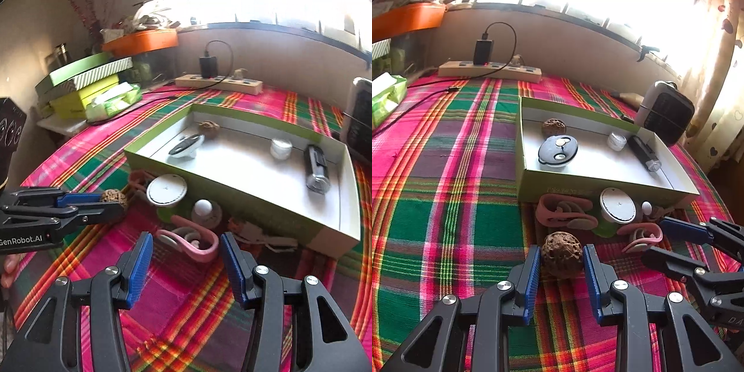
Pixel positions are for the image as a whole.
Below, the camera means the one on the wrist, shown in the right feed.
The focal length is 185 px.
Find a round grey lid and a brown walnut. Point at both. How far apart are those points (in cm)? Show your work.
Round grey lid: pixel (558, 149), depth ≈ 17.7 cm
Brown walnut: pixel (561, 254), depth ≈ 10.7 cm
Gap across the image ≈ 8.3 cm
Depth gap = 17.7 - 10.7 = 7.0 cm
Straight-line distance = √(gap across the image² + depth gap²) = √(8.3² + 7.0²) = 10.9 cm
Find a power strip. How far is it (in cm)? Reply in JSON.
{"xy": [488, 68], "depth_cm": 30.7}
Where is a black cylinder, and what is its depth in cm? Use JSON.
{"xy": [643, 152], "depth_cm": 25.6}
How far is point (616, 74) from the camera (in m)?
0.50
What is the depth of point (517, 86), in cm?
31.5
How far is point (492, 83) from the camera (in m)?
0.30
